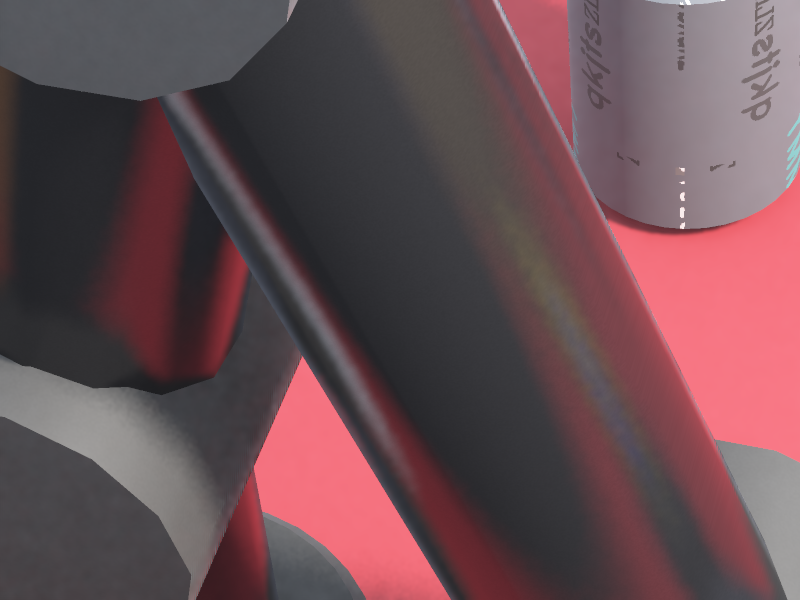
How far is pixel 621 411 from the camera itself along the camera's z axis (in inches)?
23.60

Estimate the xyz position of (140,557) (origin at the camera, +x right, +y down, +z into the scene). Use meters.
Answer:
(-0.059, 0.059, 0.634)

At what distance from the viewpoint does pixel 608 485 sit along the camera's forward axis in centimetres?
60.4

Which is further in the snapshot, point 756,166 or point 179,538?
point 756,166

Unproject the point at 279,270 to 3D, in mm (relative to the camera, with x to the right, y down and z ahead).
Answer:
(-25, -6, 567)

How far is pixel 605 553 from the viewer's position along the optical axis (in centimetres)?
61.4

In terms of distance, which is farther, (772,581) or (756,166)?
(756,166)

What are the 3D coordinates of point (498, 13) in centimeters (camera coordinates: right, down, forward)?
(2.0, -5.8, 55.8)

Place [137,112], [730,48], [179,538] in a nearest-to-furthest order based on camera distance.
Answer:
[137,112] → [179,538] → [730,48]

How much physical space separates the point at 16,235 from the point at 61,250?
0.010 m

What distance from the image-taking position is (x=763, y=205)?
2.974 ft

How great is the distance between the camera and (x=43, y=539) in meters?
0.641

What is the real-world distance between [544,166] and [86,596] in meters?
0.165

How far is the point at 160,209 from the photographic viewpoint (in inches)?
22.65

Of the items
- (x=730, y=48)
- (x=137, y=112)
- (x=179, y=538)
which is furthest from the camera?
(x=730, y=48)

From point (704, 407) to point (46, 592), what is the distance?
0.273m

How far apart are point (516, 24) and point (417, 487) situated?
1.327ft

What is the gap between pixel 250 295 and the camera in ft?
2.161

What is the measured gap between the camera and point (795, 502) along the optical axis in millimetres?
688

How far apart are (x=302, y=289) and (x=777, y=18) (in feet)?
1.057

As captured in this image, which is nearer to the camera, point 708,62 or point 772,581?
point 772,581

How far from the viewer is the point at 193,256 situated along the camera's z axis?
59.4cm

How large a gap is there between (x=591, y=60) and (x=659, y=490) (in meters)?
0.282
